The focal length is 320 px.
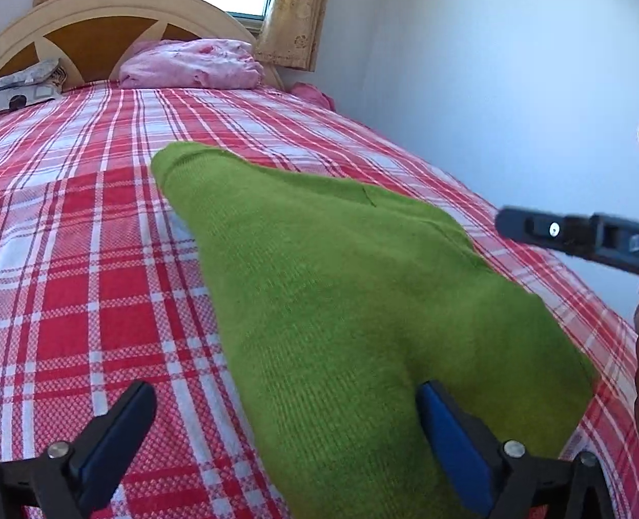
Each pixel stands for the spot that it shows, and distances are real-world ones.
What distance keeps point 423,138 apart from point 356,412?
1796 millimetres

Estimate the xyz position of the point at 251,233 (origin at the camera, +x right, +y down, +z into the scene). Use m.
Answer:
(-0.033, -0.013, 0.150)

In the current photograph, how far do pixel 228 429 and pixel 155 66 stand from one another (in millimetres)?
1271

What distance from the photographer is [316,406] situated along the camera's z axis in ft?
0.308

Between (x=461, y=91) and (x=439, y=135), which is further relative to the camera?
(x=439, y=135)

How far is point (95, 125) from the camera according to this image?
44.6 cm

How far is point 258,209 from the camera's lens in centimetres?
16.2

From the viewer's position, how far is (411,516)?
0.071 metres

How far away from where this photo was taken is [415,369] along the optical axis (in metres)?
0.123

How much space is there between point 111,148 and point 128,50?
1233 millimetres

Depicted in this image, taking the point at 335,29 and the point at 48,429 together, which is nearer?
the point at 48,429

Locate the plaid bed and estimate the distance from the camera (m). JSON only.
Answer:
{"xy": [36, 276], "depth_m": 0.153}

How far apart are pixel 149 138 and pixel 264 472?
1.550 ft

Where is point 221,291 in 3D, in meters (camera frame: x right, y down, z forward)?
(-0.046, 0.015, 0.141)

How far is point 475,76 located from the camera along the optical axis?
4.117 ft

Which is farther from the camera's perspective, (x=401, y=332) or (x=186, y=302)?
(x=186, y=302)

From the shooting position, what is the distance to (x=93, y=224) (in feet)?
0.696

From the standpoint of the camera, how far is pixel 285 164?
1.282 feet
